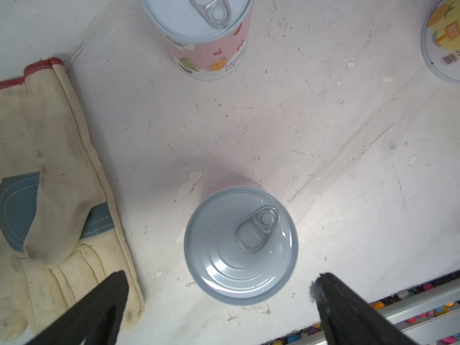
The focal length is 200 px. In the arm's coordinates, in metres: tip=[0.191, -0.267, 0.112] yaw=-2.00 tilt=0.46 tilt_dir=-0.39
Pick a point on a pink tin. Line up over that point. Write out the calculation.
Pink tin: pixel (241, 242)
Where the gripper would land: (225, 253)
Error right in the picture ≈ 0.011 m
Error up in the picture ≈ 0.007 m
Picture right, in the arm's axes = (cos(yaw), sin(yaw)) = (cos(-2.00), sin(-2.00)) = (-0.416, -0.909)
Picture up, in the arm's axes = (-sin(yaw), cos(yaw)) = (0.909, -0.416)
Move = error right × picture right + error up × picture up = 0.011 × (-0.416, -0.909) + 0.007 × (0.909, -0.416) = (0.002, -0.013) m
Goal = tip + move = (0.191, -0.267) + (0.002, -0.013) = (0.193, -0.280) m
Distance to move = √(0.002² + (-0.013)²) = 0.013 m
Lined up before the move (within 0.02 m)? 0.013 < 0.02, so yes
